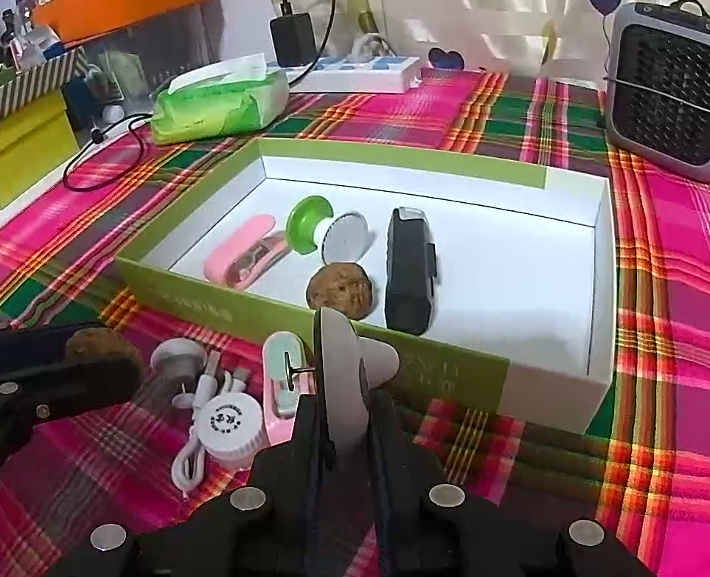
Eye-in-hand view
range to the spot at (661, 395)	16.4 cm
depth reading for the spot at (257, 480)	8.8 cm
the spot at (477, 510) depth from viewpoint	7.6 cm
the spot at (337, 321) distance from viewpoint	12.0 cm
